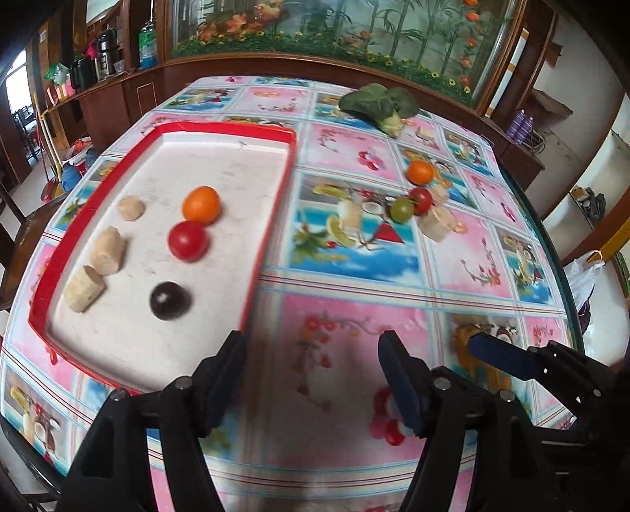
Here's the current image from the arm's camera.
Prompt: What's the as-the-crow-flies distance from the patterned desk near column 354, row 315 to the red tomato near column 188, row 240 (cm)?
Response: They're about 13.6 centimeters apart.

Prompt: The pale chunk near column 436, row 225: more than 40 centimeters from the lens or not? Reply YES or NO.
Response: NO

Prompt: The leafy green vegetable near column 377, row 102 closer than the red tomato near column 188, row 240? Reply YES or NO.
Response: NO

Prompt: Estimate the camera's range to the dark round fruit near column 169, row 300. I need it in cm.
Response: Depth: 13.5 centimeters.

